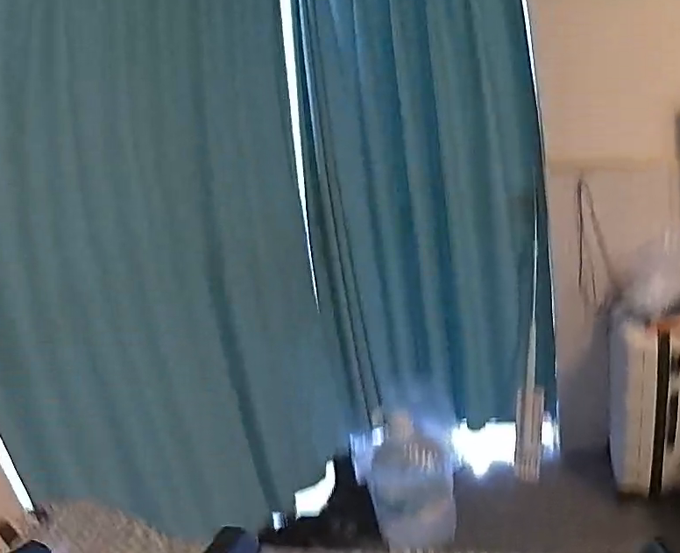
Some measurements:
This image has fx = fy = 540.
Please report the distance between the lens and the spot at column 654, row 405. ~145 cm
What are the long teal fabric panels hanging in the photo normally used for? They are curtains, used to block light and give privacy at a window or glass door.
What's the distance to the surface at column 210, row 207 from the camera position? ~167 cm
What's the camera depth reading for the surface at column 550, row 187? ~189 cm
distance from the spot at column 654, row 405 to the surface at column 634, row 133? ~98 cm
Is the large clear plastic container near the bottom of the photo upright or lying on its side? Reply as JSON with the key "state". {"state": "upright"}
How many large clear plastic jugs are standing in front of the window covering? Just one.
